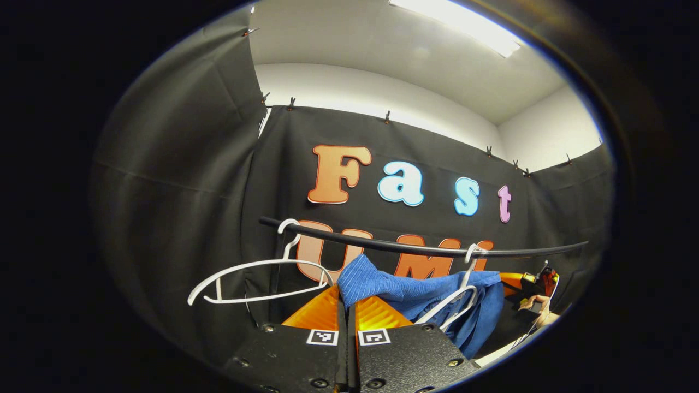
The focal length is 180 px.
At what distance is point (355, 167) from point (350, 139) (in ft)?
0.62

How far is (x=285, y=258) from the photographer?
303 mm

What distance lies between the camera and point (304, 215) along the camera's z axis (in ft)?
2.43

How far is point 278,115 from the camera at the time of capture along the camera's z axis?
0.86m

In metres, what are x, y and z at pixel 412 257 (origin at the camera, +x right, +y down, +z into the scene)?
(0.286, 0.305, 0.731)

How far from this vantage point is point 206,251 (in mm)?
490

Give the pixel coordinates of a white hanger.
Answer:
(456, 295)

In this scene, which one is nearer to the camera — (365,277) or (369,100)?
(365,277)

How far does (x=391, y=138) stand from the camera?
880 mm

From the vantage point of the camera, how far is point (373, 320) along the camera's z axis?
0.08 meters

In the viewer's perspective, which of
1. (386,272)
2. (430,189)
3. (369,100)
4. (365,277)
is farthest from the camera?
(369,100)

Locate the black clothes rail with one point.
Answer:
(426,250)

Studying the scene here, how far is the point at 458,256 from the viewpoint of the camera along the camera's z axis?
23.1 centimetres

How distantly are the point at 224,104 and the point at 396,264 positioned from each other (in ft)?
3.38

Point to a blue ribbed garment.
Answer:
(431,297)

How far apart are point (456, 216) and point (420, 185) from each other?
271mm

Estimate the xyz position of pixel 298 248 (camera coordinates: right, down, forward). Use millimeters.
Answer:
(-227, 247, 717)

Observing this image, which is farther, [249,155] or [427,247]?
[249,155]

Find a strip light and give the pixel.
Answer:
(458, 22)

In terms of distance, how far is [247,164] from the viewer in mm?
748

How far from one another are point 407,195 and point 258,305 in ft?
3.29
